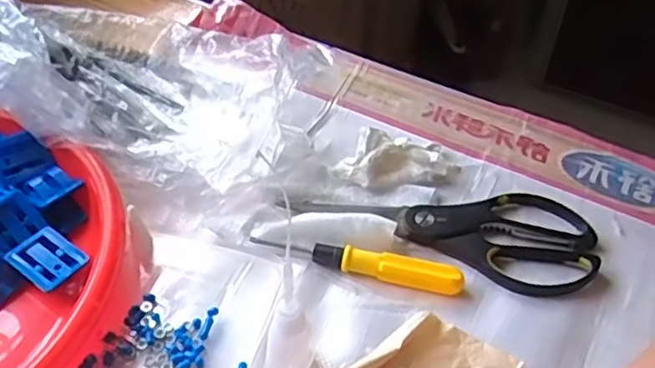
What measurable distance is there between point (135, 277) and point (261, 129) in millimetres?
144

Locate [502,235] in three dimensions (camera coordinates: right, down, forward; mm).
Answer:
(125, 37, 477)

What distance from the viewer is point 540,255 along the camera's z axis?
1.527ft

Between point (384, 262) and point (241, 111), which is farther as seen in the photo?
point (241, 111)

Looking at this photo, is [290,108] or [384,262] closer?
[384,262]

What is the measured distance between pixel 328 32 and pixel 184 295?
1184 mm

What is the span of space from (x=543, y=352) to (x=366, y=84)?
29.1 cm

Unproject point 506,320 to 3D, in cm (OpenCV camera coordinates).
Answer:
(11.6, 8.8, 43.2)

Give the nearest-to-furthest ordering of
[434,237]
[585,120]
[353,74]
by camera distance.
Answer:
1. [434,237]
2. [353,74]
3. [585,120]

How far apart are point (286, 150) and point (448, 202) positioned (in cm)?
12.9

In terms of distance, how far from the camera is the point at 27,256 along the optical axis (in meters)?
0.437

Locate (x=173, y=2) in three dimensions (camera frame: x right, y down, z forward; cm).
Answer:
(-16.5, -19.4, 71.4)

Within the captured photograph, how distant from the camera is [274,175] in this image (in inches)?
19.45

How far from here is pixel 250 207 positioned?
486 millimetres

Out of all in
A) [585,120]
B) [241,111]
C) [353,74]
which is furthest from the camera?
[585,120]

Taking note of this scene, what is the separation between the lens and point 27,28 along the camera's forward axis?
484mm

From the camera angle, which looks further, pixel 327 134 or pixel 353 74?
pixel 353 74

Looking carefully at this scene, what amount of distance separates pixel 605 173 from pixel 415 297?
210 millimetres

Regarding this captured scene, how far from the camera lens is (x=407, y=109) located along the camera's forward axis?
58.5 centimetres

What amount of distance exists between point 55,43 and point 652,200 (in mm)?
486

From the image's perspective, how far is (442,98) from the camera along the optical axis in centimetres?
60.4

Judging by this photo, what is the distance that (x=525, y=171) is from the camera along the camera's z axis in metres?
0.537

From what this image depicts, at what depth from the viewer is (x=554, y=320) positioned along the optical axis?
1.427 feet
